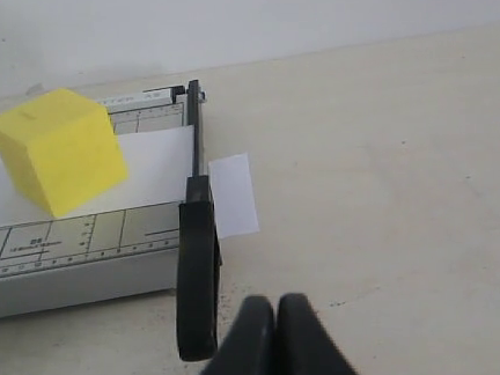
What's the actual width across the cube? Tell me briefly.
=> Probably around 3.2 inches.
